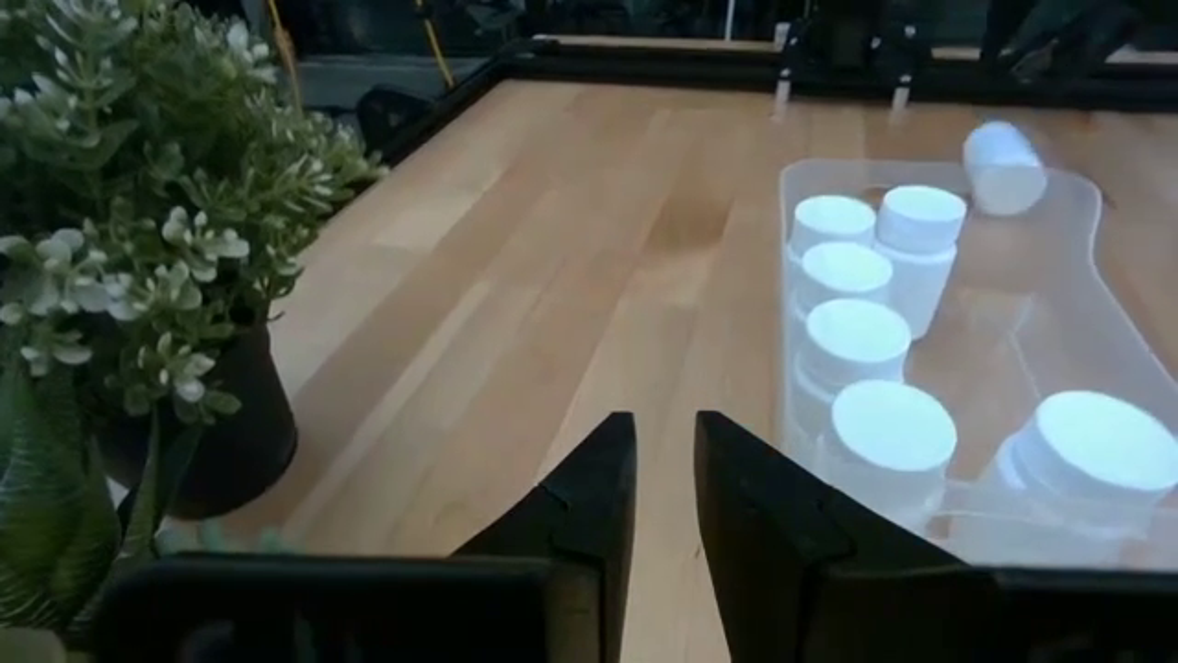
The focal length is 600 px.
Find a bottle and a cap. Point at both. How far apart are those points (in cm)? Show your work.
Bottle: pixel (1074, 485), depth ≈ 17.0 cm
Cap: pixel (923, 210), depth ≈ 27.3 cm
Difference across the image ≈ 10.2 cm
Depth difference = 27.3 - 17.0 = 10.3 cm
Distance = √(difference across the image² + depth difference²) = √(10.2² + 10.3²) = 14.5 cm
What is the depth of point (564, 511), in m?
0.068
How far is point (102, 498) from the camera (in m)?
0.150
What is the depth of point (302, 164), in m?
0.180
